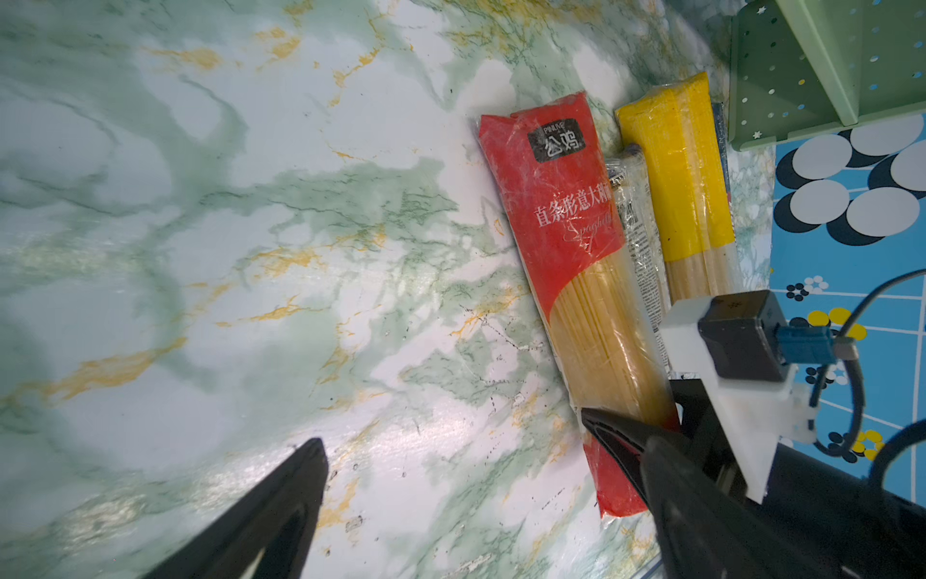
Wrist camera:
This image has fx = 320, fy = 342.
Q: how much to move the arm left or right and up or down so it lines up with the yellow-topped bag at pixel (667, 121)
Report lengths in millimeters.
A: 165 to the right, 67 up
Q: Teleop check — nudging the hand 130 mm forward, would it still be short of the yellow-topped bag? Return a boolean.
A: true
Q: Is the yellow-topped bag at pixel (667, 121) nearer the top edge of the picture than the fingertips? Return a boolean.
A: true
